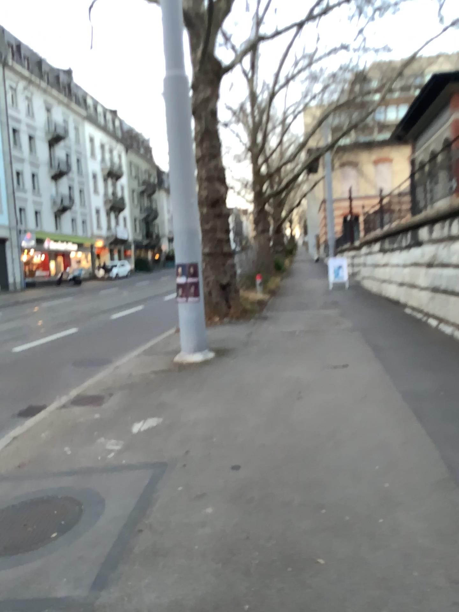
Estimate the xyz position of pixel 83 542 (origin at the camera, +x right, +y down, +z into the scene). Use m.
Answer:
(-0.84, 1.42, 2.93)

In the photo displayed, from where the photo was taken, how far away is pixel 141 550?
278cm

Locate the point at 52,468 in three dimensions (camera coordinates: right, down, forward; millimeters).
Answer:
(-1406, 1353, 4023)

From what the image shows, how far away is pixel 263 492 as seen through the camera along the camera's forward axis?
10.8ft

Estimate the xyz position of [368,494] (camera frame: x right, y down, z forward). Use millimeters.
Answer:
(875, 1225, 3154)

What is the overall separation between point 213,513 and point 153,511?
0.40 metres

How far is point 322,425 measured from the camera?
439 cm

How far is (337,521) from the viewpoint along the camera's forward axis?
2.88 meters

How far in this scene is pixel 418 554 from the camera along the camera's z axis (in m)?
2.52

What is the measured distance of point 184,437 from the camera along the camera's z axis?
443 centimetres

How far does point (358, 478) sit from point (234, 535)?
40.0 inches

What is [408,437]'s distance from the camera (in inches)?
156

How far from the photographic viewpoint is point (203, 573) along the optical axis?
8.24ft

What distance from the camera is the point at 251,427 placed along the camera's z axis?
14.8ft
